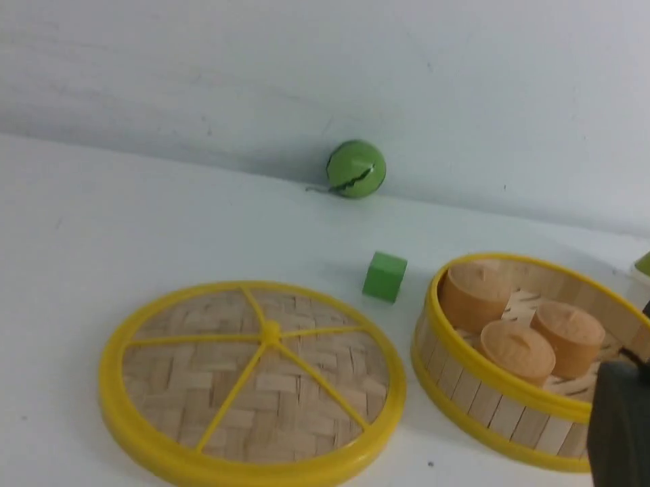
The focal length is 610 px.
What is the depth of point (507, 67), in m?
0.74
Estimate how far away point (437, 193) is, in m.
0.81
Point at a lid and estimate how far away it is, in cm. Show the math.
Pixel: (254, 387)
Opposite edges: (100, 385), (404, 382)
Apparent size = sqrt((404 - 100)^2 + (385 - 382)^2) = 304 px
Actual size: about 20.9 cm
Distance = focal length * actual size / apparent size = 610 * 20.9 / 304 = 41.9 cm
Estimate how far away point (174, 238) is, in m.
0.59
